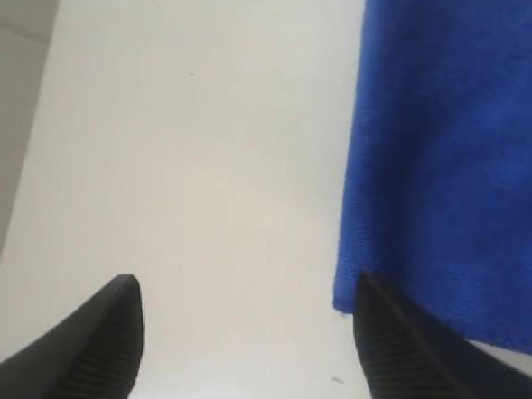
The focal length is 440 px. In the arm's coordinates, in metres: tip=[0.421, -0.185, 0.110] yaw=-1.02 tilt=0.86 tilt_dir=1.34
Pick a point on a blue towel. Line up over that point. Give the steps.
Blue towel: pixel (436, 218)
Going straight down, the gripper lands at: (389, 295)
Offset right in the image ≈ 0.027 m
Offset up in the image ≈ 0.030 m
Image right, in the arm's axes = (cos(yaw), sin(yaw)) = (cos(-1.02), sin(-1.02)) = (0.523, -0.852)
Image up, in the arm's axes = (-sin(yaw), cos(yaw)) = (0.852, 0.523)
Move = offset right * image right + offset up * image up = 0.027 * (0.523, -0.852) + 0.030 * (0.852, 0.523) = (0.040, -0.007) m
Target = tip + move = (0.421, -0.185) + (0.040, -0.007) = (0.461, -0.192) m
Length of the move = sqrt(0.040^2 + (-0.007)^2) = 0.041 m
Already lined up (within 0.02 m)? 0.041 >= 0.02, so no
